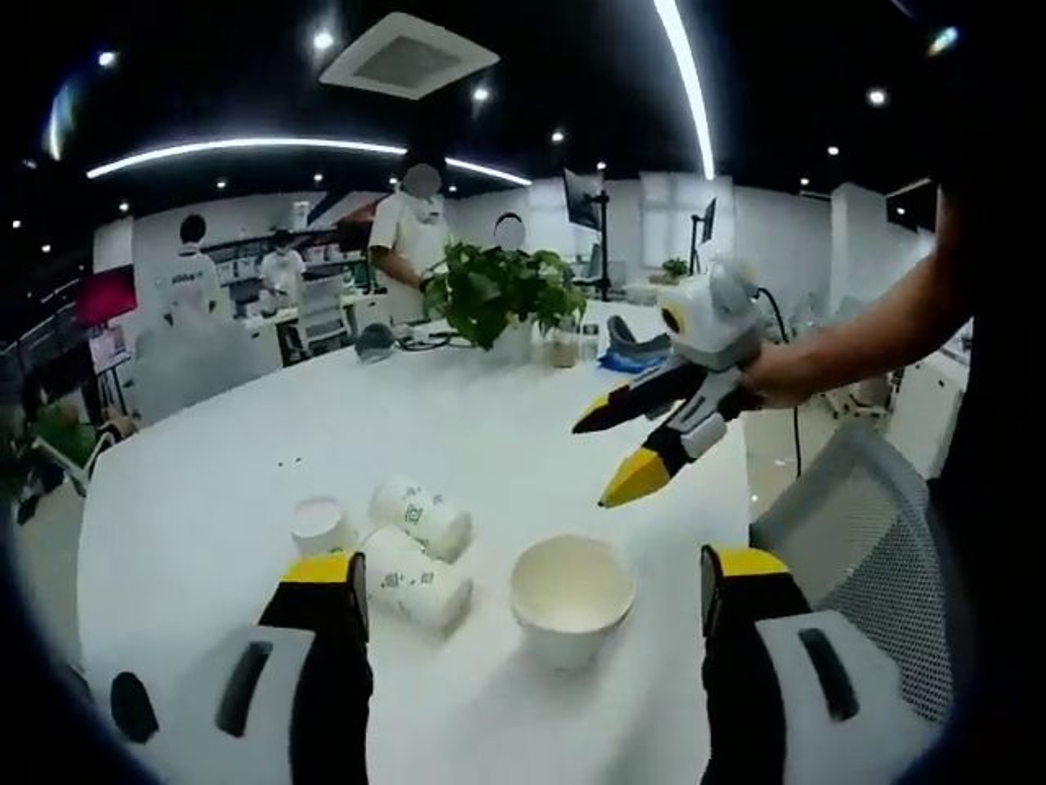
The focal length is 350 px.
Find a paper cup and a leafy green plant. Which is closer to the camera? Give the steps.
Paper cup: pixel (572, 589), depth ≈ 17.5 cm
Leafy green plant: pixel (484, 290), depth ≈ 72.9 cm
Compare the depths: 17.5 < 72.9
Answer: paper cup
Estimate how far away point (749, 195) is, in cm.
402.5
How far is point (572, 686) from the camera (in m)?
0.18
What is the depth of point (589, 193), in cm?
206.0
